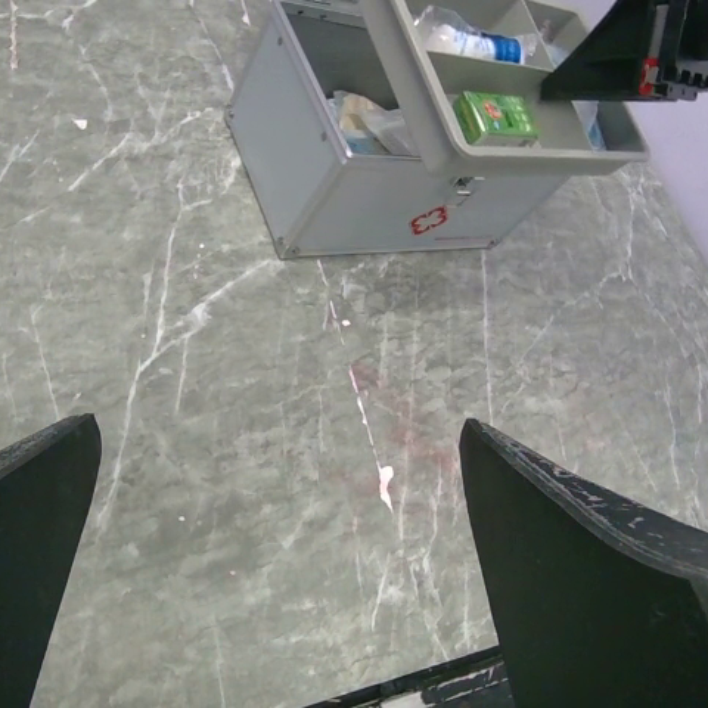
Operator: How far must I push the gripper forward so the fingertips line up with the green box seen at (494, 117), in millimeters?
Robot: Estimated 307 millimeters.
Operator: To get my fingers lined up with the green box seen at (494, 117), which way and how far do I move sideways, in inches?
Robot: Around 5.1 inches to the right.
